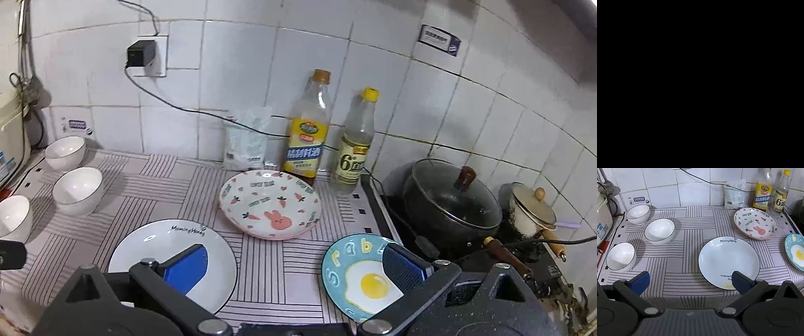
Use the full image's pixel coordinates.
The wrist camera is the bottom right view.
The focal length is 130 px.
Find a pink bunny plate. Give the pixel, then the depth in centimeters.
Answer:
[755,223], 55.1 centimeters

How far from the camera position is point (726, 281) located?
398 millimetres

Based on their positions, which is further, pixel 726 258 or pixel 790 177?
pixel 790 177

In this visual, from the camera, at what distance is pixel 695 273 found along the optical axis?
43.1 centimetres

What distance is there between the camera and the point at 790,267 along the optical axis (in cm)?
42.2

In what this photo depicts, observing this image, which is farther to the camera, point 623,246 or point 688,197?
point 688,197

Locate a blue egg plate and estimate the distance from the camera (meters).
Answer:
[798,252], 0.454 meters

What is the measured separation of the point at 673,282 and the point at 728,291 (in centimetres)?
17.1

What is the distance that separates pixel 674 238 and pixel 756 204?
406mm

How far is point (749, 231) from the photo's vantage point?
0.52m

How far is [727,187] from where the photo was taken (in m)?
0.54

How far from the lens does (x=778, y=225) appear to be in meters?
0.56

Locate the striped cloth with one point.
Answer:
(684,238)

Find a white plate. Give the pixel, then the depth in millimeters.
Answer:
(729, 259), 448 millimeters

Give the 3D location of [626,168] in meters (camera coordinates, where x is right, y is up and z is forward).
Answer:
(-0.320, 0.367, 0.441)

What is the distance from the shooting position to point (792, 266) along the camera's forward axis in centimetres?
42.2

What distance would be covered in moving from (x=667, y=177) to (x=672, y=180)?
30mm

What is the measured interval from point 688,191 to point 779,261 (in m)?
0.49

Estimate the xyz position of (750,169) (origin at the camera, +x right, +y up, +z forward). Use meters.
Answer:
(0.232, 0.361, 0.489)

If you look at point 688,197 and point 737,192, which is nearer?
point 737,192

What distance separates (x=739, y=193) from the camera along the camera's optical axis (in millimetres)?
546
